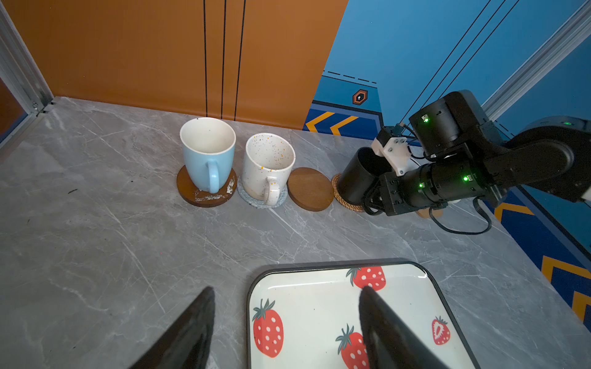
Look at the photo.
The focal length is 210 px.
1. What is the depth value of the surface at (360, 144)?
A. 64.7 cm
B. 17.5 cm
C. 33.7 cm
A
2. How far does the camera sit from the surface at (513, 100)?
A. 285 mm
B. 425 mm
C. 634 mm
C
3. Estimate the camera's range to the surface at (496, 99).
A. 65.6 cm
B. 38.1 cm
A
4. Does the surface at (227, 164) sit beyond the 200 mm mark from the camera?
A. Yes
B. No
A
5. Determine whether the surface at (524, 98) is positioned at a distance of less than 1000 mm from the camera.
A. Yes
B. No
A
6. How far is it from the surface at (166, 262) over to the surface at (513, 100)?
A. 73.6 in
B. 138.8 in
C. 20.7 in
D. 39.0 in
D
